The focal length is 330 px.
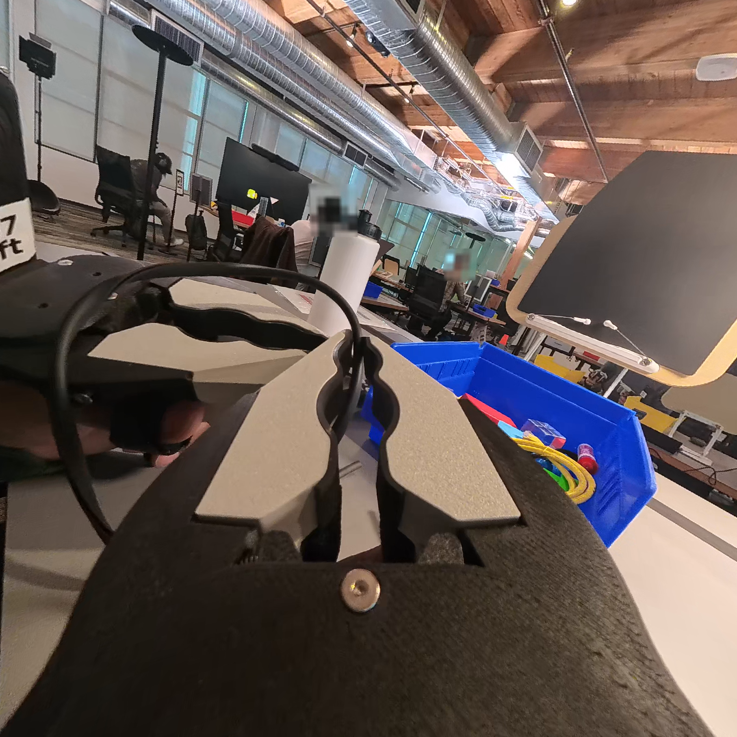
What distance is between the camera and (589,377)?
214.9 cm

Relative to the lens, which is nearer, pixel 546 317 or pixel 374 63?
pixel 546 317

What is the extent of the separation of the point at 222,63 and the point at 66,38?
1910 millimetres

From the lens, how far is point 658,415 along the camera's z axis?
164.2 cm

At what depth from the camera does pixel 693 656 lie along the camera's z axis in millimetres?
234

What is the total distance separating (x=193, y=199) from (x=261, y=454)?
15.889 feet

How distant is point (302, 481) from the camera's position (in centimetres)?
7.1

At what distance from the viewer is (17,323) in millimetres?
121

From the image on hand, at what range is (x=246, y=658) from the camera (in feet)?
0.143

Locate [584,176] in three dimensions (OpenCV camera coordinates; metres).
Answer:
(3.117, -2.782, 4.806)

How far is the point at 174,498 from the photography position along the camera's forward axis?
0.067 m

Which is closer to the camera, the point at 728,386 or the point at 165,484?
the point at 165,484

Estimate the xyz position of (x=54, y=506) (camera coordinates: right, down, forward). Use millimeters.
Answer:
(-166, 72, 169)

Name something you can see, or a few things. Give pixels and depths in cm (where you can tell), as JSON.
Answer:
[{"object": "blue bin", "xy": [540, 380], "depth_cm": 48.7}, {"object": "cable", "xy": [61, 376]}, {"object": "grey table", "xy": [688, 608], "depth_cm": 27.9}, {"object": "white bottle", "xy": [346, 270], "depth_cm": 48.1}, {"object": "yellow cord", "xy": [570, 477]}]

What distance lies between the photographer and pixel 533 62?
3.166m

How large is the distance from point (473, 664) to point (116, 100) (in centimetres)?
719.9

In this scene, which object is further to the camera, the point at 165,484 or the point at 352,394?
the point at 352,394

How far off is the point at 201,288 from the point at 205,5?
572.1 cm
